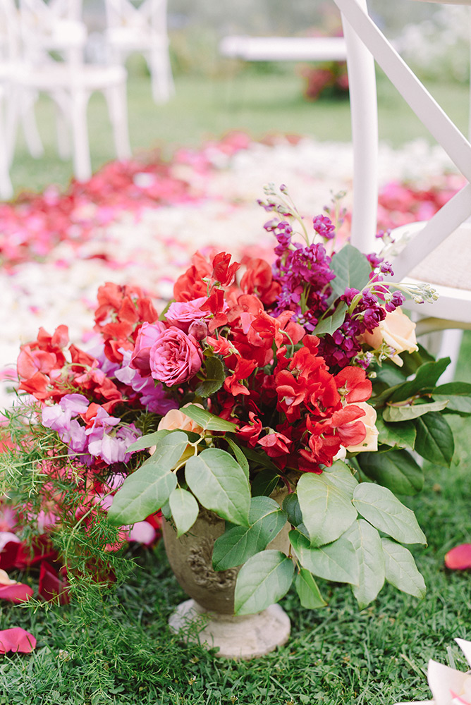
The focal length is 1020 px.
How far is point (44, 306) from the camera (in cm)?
238.6
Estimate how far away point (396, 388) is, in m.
1.328
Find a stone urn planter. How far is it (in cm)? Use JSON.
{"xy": [220, 593], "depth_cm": 130.8}
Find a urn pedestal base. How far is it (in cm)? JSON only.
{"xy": [233, 629], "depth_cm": 136.2}
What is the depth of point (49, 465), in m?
1.299
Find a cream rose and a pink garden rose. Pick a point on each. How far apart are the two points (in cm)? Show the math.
Cream rose: at (393, 335), depth ≈ 125.5 cm
Pink garden rose: at (175, 357), depth ≈ 119.3 cm
Offset in the image plane ≈ 26.8 cm
Depth offset = 125.5 − 119.3 = 6.2 cm
Total distance = √(offset in the image plane² + depth offset²) = √(26.8² + 6.2²) = 27.5 cm
